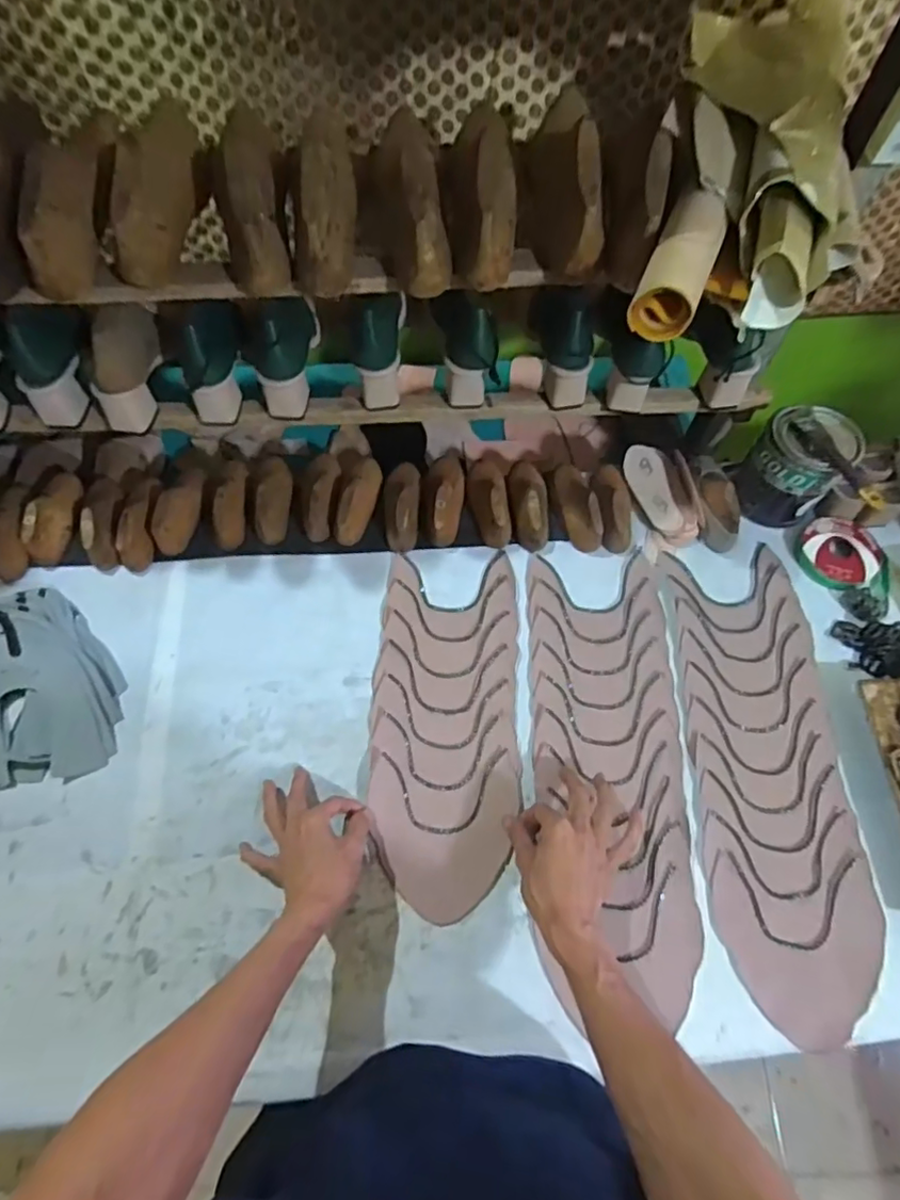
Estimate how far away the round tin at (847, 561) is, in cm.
80.0
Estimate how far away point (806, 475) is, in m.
0.742
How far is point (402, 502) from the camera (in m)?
0.791
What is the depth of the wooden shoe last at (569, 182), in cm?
61.2
